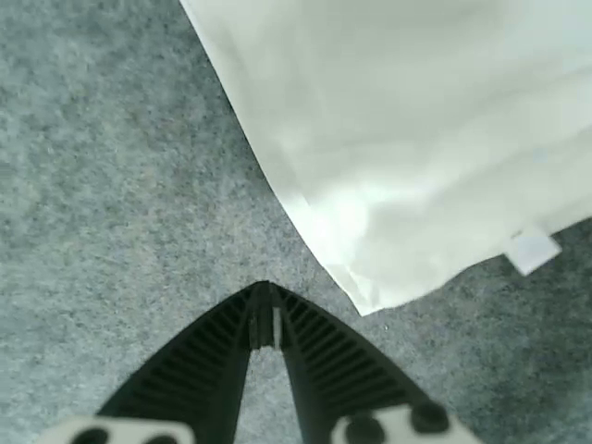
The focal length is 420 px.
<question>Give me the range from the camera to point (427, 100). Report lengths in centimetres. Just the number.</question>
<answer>14.1</answer>
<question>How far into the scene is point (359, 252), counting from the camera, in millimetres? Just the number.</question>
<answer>164</answer>
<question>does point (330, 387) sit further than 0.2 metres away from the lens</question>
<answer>No</answer>
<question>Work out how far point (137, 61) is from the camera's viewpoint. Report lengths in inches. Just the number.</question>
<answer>5.2</answer>
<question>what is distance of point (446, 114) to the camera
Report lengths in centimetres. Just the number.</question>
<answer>14.3</answer>
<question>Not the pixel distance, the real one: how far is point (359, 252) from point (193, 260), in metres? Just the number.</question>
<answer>0.065</answer>
